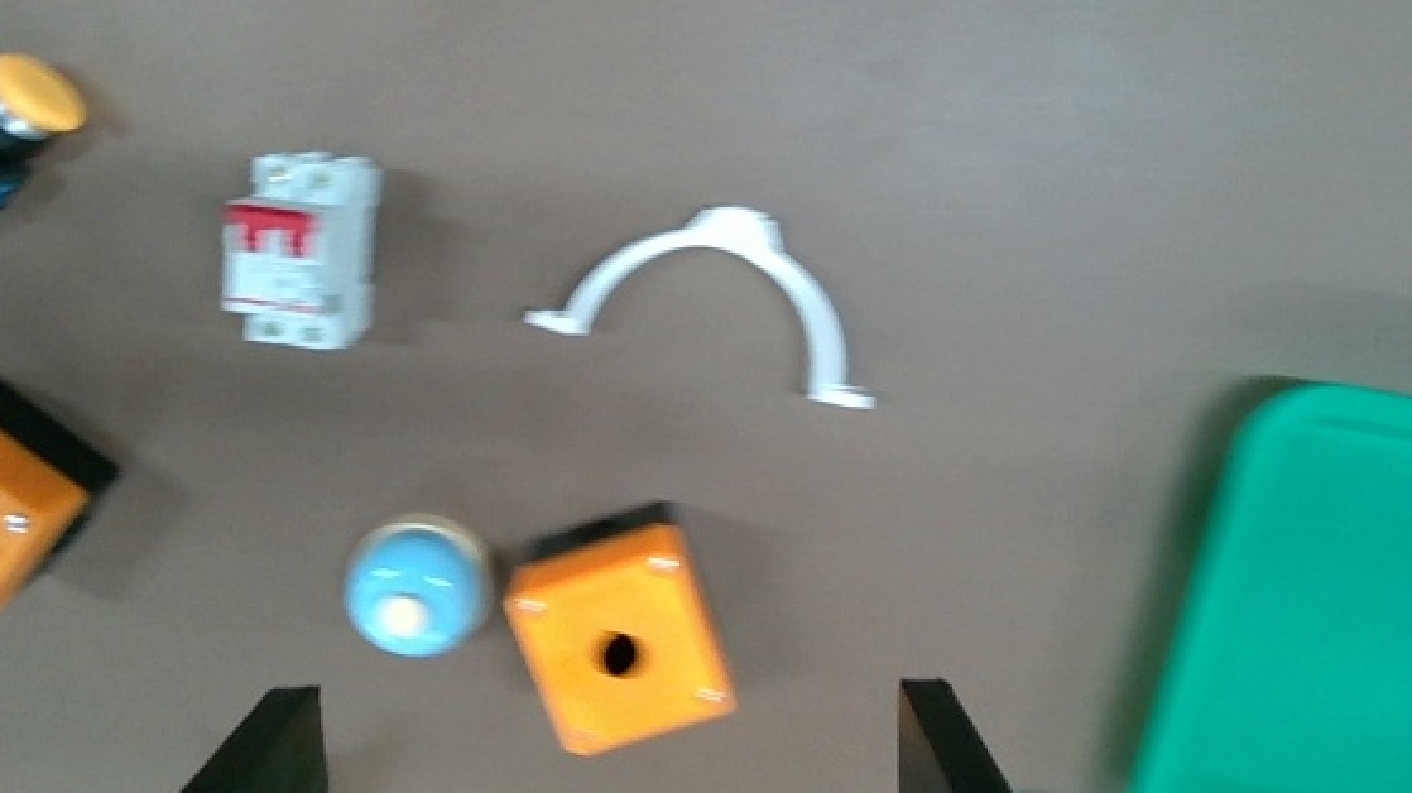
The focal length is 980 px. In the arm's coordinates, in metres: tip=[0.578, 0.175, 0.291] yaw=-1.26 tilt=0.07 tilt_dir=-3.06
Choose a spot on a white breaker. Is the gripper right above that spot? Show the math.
White breaker: at (296, 241)
Where the gripper would land: (656, 356)
Gap right in the picture ~ -0.135 m
Gap up in the picture ~ 0.060 m
Picture right, in the arm's axes = (cos(yaw), sin(yaw)) = (cos(-1.26), sin(-1.26)) = (0.306, -0.952)
Picture up, in the arm's axes = (-sin(yaw), cos(yaw)) = (0.952, 0.306)
Move = gap right * picture right + gap up * picture up = -0.135 * (0.306, -0.952) + 0.060 * (0.952, 0.306) = (0.016, 0.147) m
Target = tip + move = (0.578, 0.175) + (0.016, 0.147) = (0.594, 0.322) m
Length of the move = sqrt(0.016**2 + 0.147**2) = 0.148 m
Lined up (within 0.02 m)? 0.148 >= 0.02, so no
